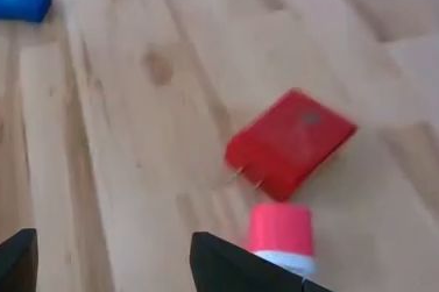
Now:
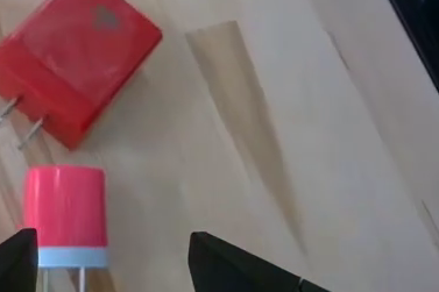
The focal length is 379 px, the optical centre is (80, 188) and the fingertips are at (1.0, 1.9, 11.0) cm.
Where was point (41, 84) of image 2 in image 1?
[263, 157]
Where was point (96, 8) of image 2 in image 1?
[302, 112]
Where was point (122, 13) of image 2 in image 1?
[322, 114]
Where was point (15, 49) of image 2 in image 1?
[245, 137]
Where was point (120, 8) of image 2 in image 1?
[320, 112]
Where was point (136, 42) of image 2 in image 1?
[334, 133]
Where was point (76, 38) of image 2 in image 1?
[288, 131]
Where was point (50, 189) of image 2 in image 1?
[271, 218]
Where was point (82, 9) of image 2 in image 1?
[292, 113]
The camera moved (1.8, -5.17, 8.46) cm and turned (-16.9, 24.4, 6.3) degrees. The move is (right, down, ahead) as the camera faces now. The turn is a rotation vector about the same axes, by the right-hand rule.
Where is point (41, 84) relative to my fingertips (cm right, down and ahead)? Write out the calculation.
Match in image 1: (263, 157)
Lens distortion: small
Corrected for the turn = (263, 157) rotated by (16.9, -24.4, -6.3) degrees = (84, 35)
Parallax in y = 35 - 84 = -49 px
Pixels from centre = 35 - 188 = -153 px
Depth = (focal length · move down - pixels from centre · move ahead) / parallax = (379 · (-5.17) - (-153) · 8.46) / (-49) = (-1959.43 - (-1294.38)) / (-49) = -665.05 / (-49) = 13.6 cm
Right of the camera = (x - centre x) · depth / focal length = (41 - 80) · 13.6 / 379 = -1.4 cm
Down from the camera = (y - centre y) · depth / focal length = (84 - 188) · 13.6 / 379 = -3.7 cm
From the fingertips = (right, down, depth) - fingertips = (-1.4, -3.7, 13.6) - (1.0, 1.9, 11.0) = (-2.4, -5.6, 2.6) cm
If I closed now, would that point be between the fingertips? no
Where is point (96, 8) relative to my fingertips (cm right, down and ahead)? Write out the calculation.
Match in image 1: (302, 112)
Lens distortion: small, but the parallax is too slight for a reliable depth
Estimated depth ≈ 14.5 cm
Right of the camera = (x - centre x) · depth / focal length = (96 - 80) · 14.5 / 379 = 0.6 cm
Down from the camera = (y - centre y) · depth / focal length = (8 - 188) · 14.5 / 379 = -6.9 cm
From the fingertips = (right, down, depth) - fingertips = (0.6, -6.9, 14.5) - (1.0, 1.9, 11.0) = (-0.4, -8.8, 3.5) cm
If I closed now, would that point be between the fingertips? no
